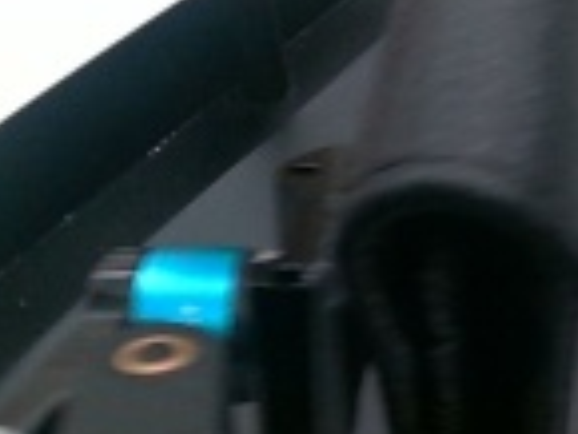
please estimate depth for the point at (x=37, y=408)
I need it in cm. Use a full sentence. The camera is separated from the point at (x=37, y=408) by 7.8cm.
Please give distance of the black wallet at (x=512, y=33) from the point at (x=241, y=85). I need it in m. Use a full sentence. The actual distance between the black wallet at (x=512, y=33) and the point at (x=241, y=85) is close to 0.142m.
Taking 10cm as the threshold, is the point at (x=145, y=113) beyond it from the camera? Yes.
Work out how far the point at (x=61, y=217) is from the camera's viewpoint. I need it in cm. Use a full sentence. From where the picture was taken, the point at (x=61, y=217) is about 19.2cm away.
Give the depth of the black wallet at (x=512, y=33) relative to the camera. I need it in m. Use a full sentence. The distance from the camera to the black wallet at (x=512, y=33) is 0.076m.
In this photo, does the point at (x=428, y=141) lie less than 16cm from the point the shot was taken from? Yes.
